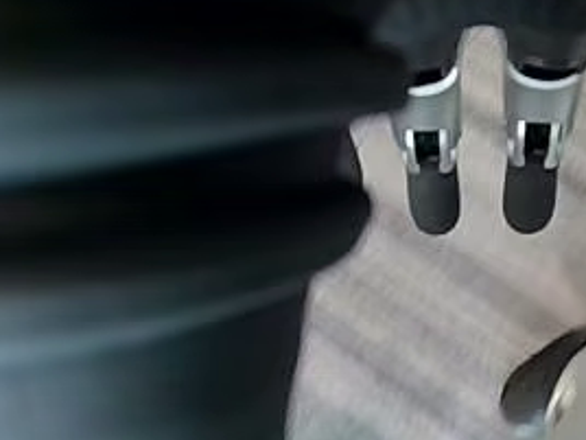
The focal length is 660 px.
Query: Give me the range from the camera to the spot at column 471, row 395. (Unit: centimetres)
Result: roughly 54.3 centimetres
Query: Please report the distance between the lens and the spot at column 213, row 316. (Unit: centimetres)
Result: roughly 6.1 centimetres
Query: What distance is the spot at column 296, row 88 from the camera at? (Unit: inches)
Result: roughly 2.2 inches
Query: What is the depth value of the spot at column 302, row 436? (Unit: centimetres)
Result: roughly 58.9 centimetres
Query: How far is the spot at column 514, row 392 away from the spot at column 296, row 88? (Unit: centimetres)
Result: roughly 51.1 centimetres
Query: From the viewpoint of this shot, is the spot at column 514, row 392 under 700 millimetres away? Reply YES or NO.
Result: YES
